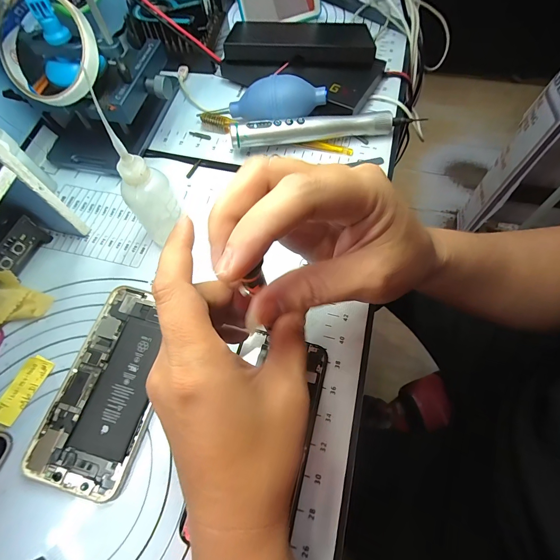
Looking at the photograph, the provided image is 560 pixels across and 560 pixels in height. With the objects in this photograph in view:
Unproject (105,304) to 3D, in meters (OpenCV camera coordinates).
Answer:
(-0.151, 0.021, 0.267)

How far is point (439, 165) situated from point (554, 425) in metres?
1.231

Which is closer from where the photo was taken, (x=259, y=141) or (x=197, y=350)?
(x=197, y=350)

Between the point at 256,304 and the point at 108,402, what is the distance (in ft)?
0.559

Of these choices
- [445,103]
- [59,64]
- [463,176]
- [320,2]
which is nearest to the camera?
[59,64]

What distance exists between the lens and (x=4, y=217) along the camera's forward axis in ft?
0.868

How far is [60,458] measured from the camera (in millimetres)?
218

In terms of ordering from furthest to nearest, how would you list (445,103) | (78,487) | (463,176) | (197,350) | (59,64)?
1. (445,103)
2. (463,176)
3. (59,64)
4. (78,487)
5. (197,350)

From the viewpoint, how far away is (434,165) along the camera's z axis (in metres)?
1.274

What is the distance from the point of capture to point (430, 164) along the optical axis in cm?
127.1

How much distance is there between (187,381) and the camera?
0.132 meters

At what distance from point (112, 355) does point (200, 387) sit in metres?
0.155

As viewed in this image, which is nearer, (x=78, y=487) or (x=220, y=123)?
(x=78, y=487)

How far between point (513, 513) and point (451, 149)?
1.361 m

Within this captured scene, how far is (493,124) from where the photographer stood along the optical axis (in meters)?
1.448

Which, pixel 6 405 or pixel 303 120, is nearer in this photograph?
pixel 6 405

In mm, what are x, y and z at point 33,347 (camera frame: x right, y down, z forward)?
(-205, 56, 257)

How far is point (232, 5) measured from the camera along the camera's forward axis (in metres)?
0.453

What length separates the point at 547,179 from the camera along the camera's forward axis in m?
0.931

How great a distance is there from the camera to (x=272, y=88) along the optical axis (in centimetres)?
31.6

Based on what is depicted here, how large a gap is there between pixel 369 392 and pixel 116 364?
2.770ft

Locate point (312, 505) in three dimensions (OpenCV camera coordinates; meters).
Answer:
(0.022, 0.151, 0.207)

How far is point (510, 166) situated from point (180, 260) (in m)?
0.953
